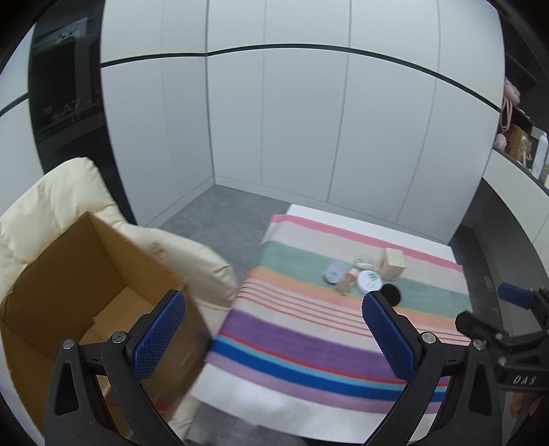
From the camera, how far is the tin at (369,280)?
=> 390 mm.
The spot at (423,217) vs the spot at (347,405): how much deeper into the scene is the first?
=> 826 mm.
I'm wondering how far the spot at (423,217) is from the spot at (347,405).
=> 1209 mm.
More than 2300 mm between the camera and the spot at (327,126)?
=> Nope.
